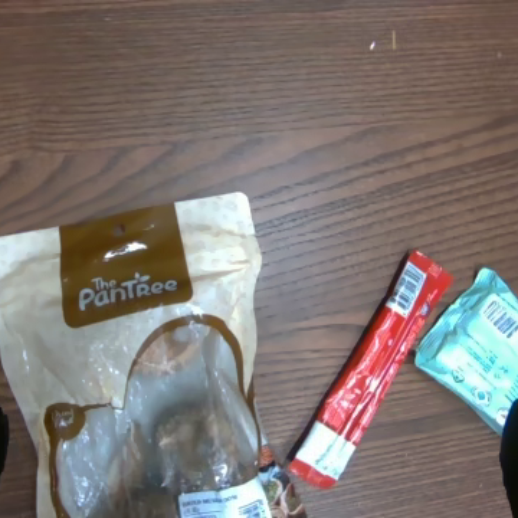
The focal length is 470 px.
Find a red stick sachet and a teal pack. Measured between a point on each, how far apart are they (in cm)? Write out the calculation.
Red stick sachet: pixel (356, 394), depth ~ 28.7 cm
Teal pack: pixel (487, 353), depth ~ 29.0 cm
Offset in the image plane ~ 8.7 cm
Depth offset = 29.0 - 28.7 = 0.3 cm
Distance = sqrt(offset in the image plane**2 + depth offset**2) = sqrt(8.7**2 + 0.3**2) = 8.7 cm
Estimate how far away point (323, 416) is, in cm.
28.3
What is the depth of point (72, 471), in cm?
25.3
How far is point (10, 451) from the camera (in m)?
0.26
